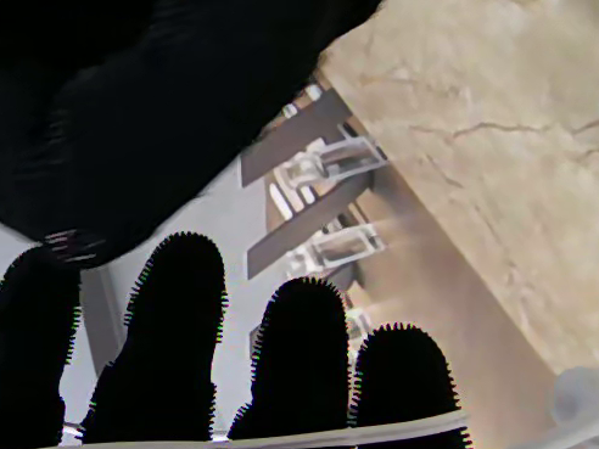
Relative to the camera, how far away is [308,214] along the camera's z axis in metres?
0.646

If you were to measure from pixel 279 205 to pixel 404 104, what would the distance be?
0.155 meters

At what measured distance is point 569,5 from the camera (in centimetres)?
35.0

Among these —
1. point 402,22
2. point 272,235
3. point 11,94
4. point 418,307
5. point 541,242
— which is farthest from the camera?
point 272,235

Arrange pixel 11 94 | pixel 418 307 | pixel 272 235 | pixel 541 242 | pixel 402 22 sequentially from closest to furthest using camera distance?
pixel 11 94
pixel 541 242
pixel 402 22
pixel 418 307
pixel 272 235

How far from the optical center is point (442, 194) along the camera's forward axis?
1.831 feet

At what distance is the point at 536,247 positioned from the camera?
0.463 metres

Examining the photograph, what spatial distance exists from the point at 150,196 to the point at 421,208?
1.775 feet

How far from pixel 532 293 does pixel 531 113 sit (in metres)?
0.133

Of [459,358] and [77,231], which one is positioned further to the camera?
[459,358]

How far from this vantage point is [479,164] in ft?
1.601

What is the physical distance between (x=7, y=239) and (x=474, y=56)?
0.452 m

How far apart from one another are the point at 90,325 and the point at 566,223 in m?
0.362

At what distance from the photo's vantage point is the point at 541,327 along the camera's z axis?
19.55 inches

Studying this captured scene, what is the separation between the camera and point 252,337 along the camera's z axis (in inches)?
21.72

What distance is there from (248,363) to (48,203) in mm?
478

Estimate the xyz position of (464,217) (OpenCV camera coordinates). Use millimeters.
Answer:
(113, -6, 544)

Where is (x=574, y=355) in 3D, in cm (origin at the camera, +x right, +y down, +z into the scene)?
(15.7, 7.9, 47.0)

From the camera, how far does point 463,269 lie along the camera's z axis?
57.1 cm

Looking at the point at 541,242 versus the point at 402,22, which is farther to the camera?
the point at 402,22

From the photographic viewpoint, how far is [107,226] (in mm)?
86

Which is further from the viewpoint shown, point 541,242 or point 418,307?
point 418,307

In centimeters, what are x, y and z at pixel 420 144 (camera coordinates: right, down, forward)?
(8.7, -6.2, 56.2)
